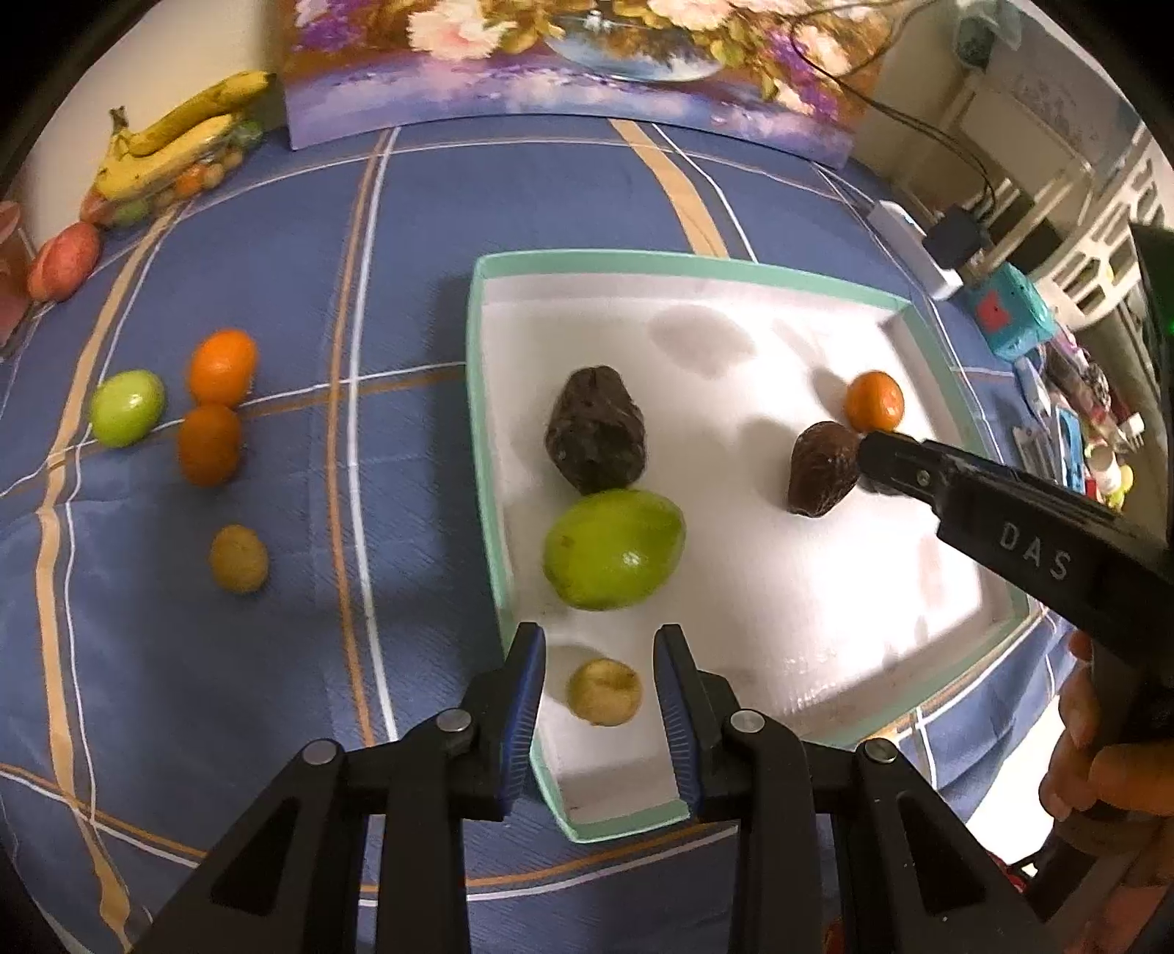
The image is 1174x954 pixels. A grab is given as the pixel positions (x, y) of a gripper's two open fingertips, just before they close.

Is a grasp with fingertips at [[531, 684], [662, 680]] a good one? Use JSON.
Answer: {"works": true}

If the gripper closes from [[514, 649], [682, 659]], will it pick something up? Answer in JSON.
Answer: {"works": false, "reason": "slips"}

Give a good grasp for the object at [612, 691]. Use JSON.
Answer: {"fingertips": [[511, 682], [678, 701]]}

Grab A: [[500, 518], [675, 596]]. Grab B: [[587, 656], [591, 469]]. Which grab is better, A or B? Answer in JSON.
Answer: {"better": "B", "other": "blocked"}

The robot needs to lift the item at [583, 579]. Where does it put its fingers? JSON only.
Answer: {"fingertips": [[547, 496], [666, 617]]}

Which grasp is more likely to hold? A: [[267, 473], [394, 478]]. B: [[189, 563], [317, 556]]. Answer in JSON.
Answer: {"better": "B", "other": "misses"}

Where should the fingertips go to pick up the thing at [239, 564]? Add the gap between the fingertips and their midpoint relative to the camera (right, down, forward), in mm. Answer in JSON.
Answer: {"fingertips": [[231, 620], [265, 508]], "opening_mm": 47, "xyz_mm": [-135, 19, 137]}

